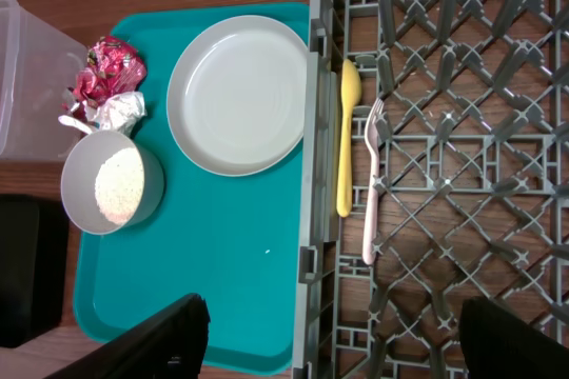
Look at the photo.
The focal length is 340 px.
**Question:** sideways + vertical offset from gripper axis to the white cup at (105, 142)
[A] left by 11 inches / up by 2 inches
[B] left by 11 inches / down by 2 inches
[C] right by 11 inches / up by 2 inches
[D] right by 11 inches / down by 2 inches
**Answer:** B

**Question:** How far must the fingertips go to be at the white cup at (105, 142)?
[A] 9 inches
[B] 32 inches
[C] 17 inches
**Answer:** C

